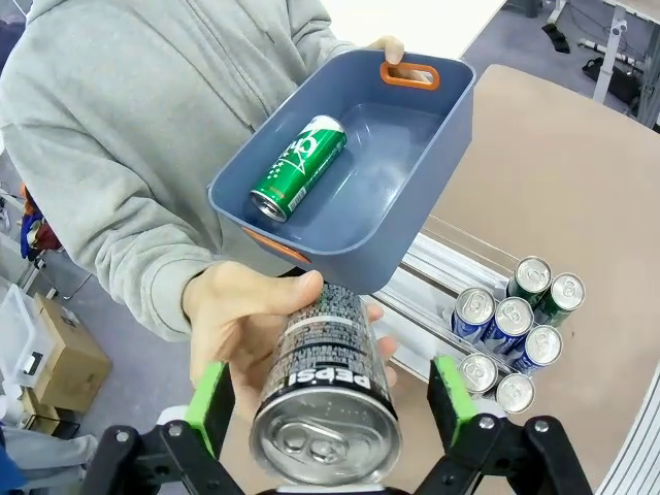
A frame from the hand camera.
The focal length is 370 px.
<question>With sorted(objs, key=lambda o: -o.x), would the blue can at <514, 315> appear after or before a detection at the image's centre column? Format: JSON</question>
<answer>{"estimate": "before"}</answer>
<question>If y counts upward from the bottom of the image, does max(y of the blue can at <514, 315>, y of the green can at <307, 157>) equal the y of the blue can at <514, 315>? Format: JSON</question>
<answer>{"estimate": "no"}</answer>
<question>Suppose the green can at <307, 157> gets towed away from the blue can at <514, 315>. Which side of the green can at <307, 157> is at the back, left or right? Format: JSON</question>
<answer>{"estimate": "right"}</answer>
